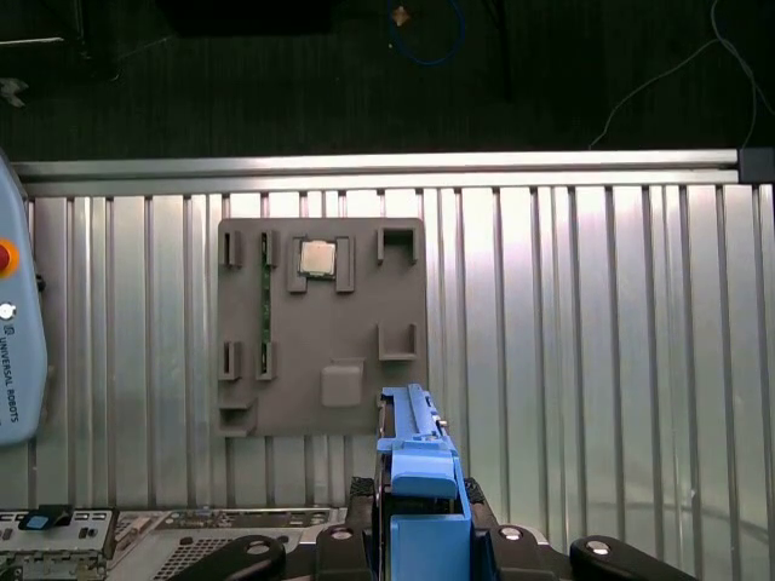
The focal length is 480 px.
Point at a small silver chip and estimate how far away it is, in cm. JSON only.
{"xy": [319, 253], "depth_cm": 46.7}
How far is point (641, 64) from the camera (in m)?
1.354
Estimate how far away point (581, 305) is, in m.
0.493
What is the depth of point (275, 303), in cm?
47.4
